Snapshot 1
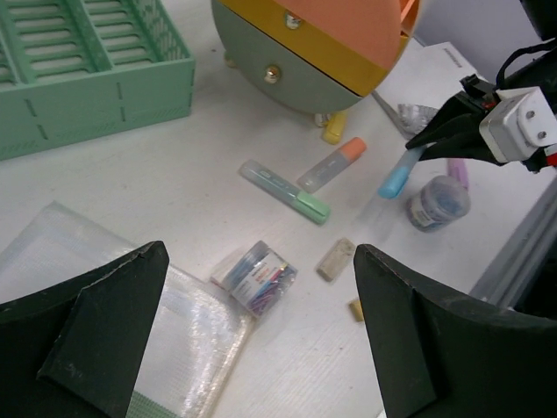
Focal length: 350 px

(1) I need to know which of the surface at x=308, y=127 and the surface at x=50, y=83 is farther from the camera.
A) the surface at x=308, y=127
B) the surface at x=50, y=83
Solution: A)
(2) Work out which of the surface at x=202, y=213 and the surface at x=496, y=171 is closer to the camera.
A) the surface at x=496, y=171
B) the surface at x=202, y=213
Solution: B)
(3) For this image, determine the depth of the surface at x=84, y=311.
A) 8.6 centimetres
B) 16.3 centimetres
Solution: A)
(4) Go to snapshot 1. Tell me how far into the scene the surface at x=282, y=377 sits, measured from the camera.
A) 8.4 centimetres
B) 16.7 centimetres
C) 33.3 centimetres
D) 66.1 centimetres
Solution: C)
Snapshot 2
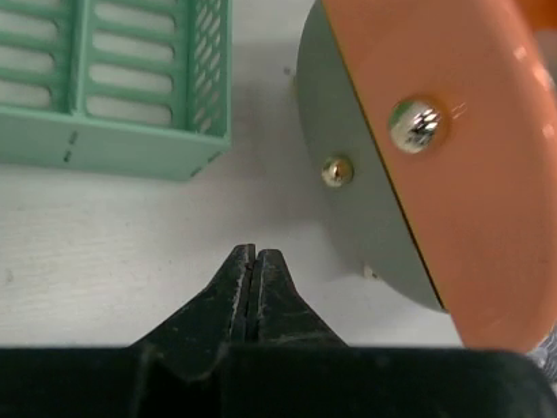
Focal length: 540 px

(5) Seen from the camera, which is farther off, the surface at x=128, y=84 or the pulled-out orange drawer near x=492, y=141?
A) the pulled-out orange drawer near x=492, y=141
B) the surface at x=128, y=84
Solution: B)
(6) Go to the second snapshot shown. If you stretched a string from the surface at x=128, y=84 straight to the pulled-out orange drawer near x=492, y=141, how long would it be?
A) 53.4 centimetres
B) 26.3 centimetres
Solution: B)
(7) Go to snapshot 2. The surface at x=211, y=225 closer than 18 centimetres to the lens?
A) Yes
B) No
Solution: B)
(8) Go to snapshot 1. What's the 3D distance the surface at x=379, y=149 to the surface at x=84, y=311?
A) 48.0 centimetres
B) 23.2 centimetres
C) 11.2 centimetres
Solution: A)
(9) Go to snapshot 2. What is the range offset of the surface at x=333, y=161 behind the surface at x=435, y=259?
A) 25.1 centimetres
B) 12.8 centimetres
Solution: B)
